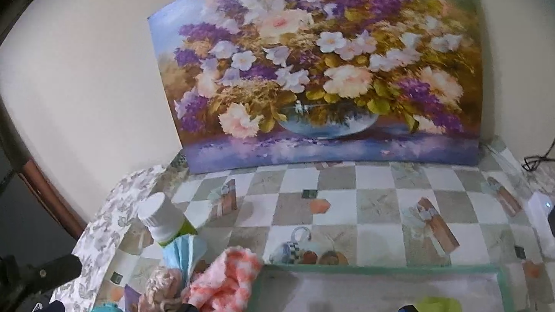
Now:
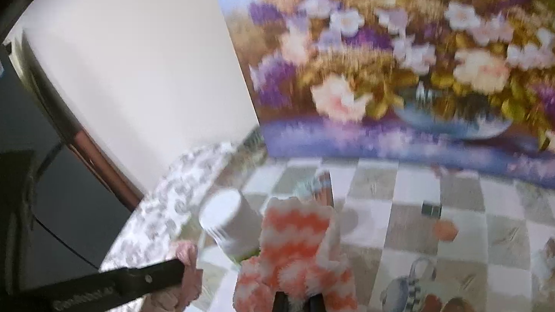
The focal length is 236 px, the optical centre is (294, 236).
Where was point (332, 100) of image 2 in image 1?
[234, 122]
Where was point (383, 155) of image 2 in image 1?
[275, 160]
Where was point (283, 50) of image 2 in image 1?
[198, 86]
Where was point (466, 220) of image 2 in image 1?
[338, 196]
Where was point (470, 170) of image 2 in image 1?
[348, 161]
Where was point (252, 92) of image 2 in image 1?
[176, 121]
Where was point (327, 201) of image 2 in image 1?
[232, 199]
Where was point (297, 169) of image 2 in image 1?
[211, 180]
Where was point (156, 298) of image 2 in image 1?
moved
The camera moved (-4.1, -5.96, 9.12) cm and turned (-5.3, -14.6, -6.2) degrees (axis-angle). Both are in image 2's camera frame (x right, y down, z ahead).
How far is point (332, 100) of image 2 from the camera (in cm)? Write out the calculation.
Match in image 1: (234, 122)
Lens distortion: too large to triangulate
Depth by eye ≈ 29.0 cm
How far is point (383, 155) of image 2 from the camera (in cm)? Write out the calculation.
Match in image 1: (275, 160)
Lens distortion: too large to triangulate
Depth by eye ≈ 31.4 cm
